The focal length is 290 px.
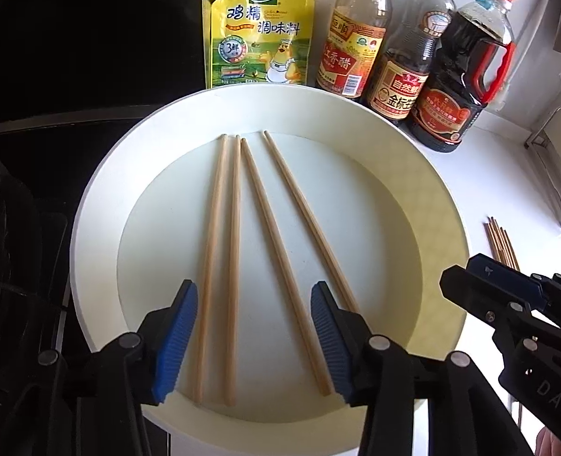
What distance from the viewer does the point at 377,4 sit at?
0.22 meters

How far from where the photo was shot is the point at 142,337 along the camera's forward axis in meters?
0.08

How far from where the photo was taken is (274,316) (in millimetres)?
201

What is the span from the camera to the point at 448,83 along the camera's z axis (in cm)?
28.0

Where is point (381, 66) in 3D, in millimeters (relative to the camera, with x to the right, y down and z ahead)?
(129, -196, 298)

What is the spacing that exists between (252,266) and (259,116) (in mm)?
146

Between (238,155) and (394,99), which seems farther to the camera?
(394,99)

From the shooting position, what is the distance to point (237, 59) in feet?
0.99

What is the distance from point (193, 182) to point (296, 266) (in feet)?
0.38

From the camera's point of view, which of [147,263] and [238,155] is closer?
[147,263]

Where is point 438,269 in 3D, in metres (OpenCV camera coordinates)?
(0.136, 0.037, 0.217)

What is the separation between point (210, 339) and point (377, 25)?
34.0 centimetres

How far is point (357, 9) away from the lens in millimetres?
230

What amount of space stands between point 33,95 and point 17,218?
0.22 meters

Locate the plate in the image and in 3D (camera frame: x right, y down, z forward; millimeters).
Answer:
(432, 201), at (137, -22, 229)

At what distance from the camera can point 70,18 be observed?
0.18m

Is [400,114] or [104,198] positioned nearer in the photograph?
[104,198]

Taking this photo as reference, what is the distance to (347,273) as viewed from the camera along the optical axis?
8.94 inches
